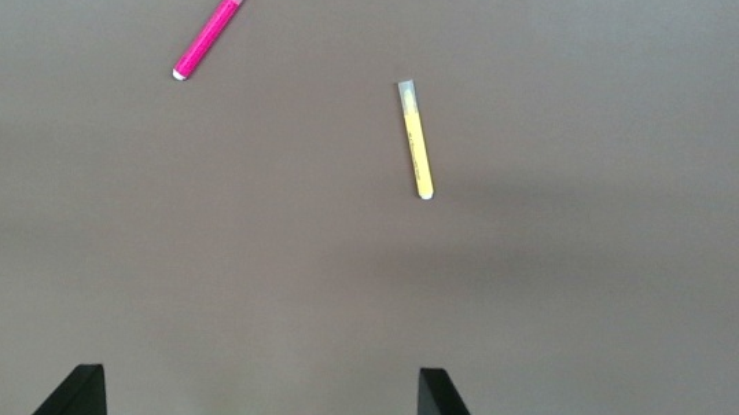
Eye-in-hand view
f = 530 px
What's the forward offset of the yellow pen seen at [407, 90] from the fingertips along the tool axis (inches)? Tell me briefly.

16.4 inches more.

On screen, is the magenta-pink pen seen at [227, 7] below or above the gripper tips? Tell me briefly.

In the picture, the magenta-pink pen seen at [227, 7] is above the gripper tips.

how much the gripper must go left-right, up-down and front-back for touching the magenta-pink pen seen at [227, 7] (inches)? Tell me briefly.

That's 2.4 inches to the left, 7.8 inches up and 15.7 inches forward.

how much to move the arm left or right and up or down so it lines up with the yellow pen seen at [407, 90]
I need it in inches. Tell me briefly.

That's 4.9 inches to the right and 4.6 inches up.

